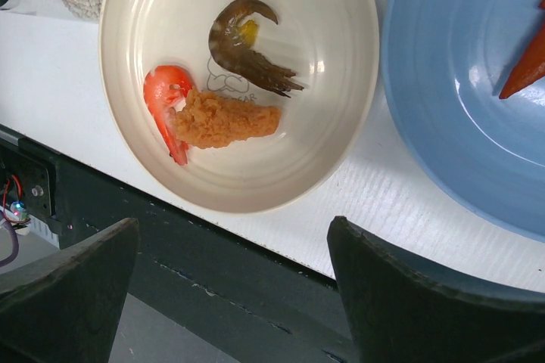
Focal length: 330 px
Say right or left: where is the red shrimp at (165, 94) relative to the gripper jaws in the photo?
Left.
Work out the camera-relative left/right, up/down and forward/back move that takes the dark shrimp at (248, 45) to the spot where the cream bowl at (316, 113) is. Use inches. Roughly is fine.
Right 2 inches; down 2 inches; back 0 inches.
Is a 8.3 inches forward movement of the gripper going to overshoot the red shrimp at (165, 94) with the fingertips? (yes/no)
Yes.
